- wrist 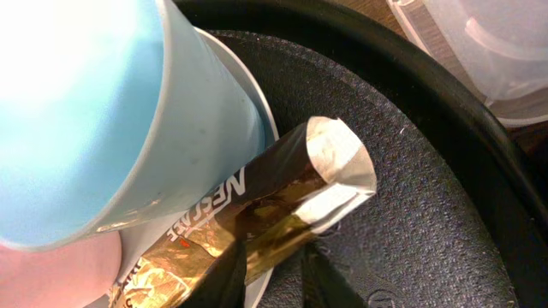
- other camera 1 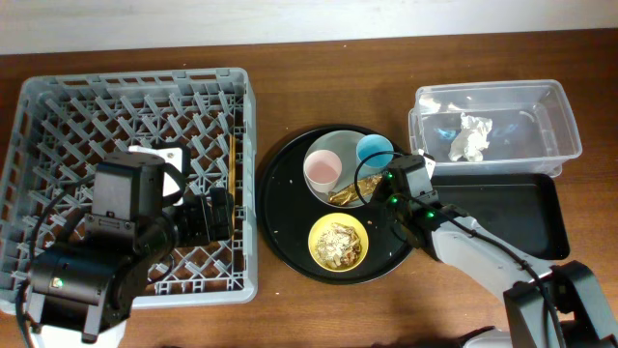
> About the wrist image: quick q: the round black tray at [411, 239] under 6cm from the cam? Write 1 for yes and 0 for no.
0
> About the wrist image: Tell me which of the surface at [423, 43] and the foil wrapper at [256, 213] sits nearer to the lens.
When the surface at [423, 43] and the foil wrapper at [256, 213] are compared by distance to the camera, the closer is the foil wrapper at [256, 213].
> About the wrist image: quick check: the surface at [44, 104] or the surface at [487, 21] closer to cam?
Of the surface at [44, 104] and the surface at [487, 21], the shallower in depth is the surface at [44, 104].
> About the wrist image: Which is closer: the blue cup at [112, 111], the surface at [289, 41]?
For the blue cup at [112, 111] versus the surface at [289, 41], closer to the camera is the blue cup at [112, 111].
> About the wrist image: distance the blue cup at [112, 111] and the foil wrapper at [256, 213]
Straight-line distance, the blue cup at [112, 111] to the foil wrapper at [256, 213]: 6.3cm.
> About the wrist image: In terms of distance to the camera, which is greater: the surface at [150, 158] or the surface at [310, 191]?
Comparing the surface at [310, 191] and the surface at [150, 158], the more distant object is the surface at [310, 191].
